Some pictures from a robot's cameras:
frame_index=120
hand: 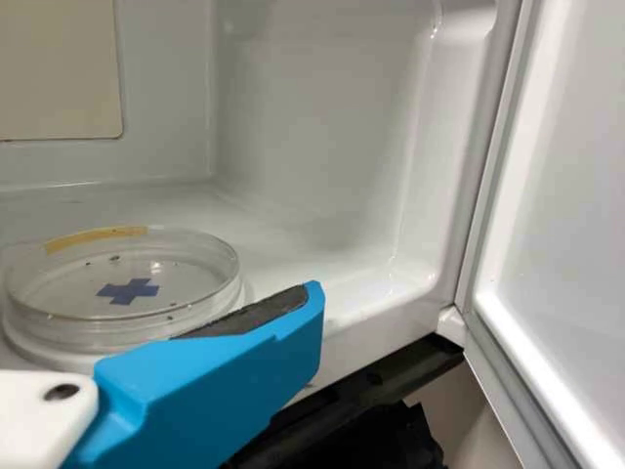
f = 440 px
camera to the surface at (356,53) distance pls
Maybe 0.304 m.

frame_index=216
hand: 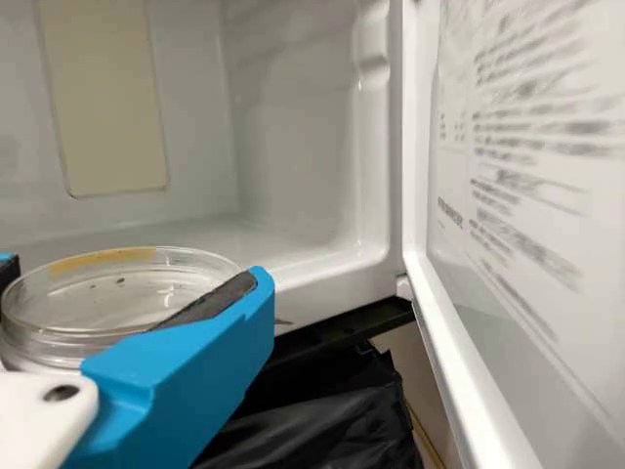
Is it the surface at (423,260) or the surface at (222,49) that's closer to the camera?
That's the surface at (423,260).

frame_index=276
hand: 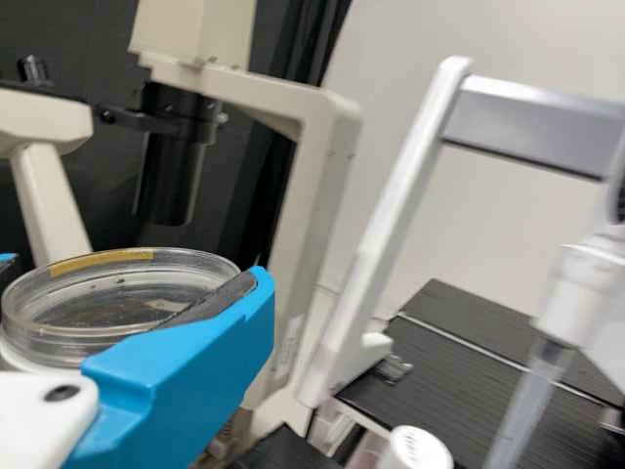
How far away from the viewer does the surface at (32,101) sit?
The depth is 0.378 m.

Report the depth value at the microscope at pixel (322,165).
The camera is 0.282 m from the microscope at pixel (322,165).

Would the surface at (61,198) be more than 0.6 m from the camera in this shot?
Nope.

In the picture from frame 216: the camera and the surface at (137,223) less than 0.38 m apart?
Nope.

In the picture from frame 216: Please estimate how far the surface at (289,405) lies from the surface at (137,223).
roughly 0.357 m

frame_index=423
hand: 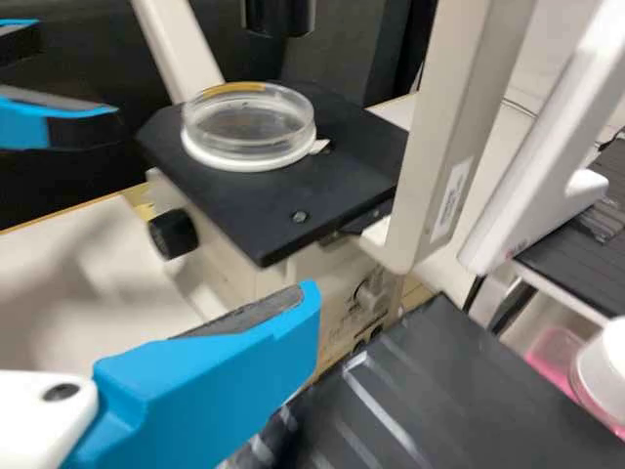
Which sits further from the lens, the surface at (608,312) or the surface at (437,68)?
I'd go with the surface at (608,312).

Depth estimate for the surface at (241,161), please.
It's roughly 0.279 m from the lens.

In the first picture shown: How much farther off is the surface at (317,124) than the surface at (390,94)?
About 0.065 m.

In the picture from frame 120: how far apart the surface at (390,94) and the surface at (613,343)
approx 0.189 m

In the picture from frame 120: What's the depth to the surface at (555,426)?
Looks like 0.168 m.

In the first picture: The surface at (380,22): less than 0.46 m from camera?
Yep.

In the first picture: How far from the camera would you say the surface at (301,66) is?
The surface at (301,66) sits about 0.358 m away.

